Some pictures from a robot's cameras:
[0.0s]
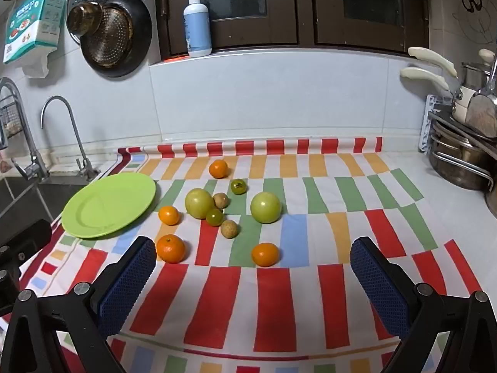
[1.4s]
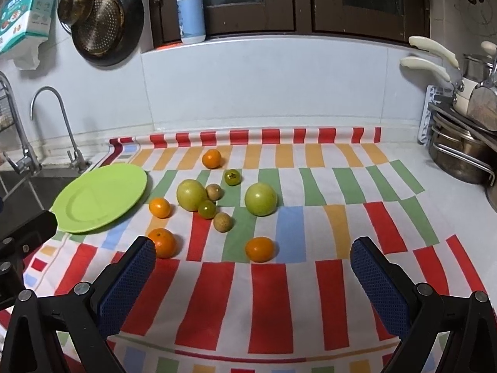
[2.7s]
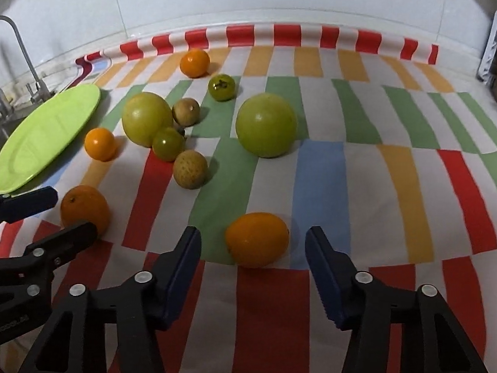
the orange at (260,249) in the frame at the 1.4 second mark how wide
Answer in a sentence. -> The width across the orange at (260,249) in the frame at the 1.4 second mark works out to 1.6 inches.
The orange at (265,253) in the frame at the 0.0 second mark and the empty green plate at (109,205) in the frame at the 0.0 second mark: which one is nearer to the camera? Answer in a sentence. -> Between the orange at (265,253) in the frame at the 0.0 second mark and the empty green plate at (109,205) in the frame at the 0.0 second mark, the one more in the foreground is the orange.
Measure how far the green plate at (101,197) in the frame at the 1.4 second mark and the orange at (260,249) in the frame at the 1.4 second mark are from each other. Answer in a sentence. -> The distance separating the green plate at (101,197) in the frame at the 1.4 second mark and the orange at (260,249) in the frame at the 1.4 second mark is roughly 13.2 inches.
